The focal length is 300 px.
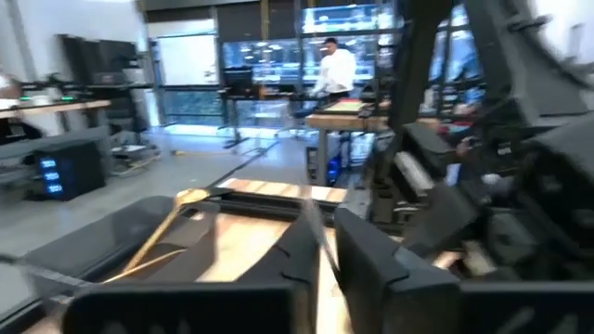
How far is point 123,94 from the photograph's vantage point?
11.821 ft

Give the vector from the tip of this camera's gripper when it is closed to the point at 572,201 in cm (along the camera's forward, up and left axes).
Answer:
(2.6, 0.5, -11.4)

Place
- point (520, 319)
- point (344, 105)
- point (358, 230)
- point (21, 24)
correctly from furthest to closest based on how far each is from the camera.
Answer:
point (21, 24) → point (344, 105) → point (358, 230) → point (520, 319)

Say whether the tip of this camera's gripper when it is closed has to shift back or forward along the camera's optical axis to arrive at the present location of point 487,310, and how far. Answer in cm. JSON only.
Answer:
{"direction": "back", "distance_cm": 7.4}

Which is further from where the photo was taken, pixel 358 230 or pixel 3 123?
pixel 3 123

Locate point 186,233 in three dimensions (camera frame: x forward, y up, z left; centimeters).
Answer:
(46.7, -9.9, 17.7)

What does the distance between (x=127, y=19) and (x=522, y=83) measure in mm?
5034

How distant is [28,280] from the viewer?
1.036 feet

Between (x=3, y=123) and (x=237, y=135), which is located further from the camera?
(x=237, y=135)

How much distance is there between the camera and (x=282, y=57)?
405.1 cm

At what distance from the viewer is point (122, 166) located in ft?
11.071

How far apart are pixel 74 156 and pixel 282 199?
9.445 ft

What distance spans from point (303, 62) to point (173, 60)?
6.489 ft

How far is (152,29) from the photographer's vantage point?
4.409 m

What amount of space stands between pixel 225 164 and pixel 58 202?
1.589 metres

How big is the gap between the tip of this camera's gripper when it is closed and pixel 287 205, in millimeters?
478

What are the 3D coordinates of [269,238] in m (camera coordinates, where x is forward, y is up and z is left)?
(0.499, -0.114, 0.050)

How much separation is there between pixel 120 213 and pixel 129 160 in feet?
11.667

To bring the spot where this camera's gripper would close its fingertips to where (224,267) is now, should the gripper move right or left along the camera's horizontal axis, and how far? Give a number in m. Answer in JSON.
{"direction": "left", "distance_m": 0.118}

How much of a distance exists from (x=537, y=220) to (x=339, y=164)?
2.256m

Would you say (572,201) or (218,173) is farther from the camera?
(218,173)

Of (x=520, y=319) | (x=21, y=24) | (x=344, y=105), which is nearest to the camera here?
(x=520, y=319)

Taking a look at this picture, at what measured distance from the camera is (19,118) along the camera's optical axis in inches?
98.01

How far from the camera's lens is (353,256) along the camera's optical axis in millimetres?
84

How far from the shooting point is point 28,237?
2105 mm

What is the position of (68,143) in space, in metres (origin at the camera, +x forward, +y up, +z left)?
(2.662, 0.237, 2.072)

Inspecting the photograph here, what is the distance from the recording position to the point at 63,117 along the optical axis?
2999 millimetres
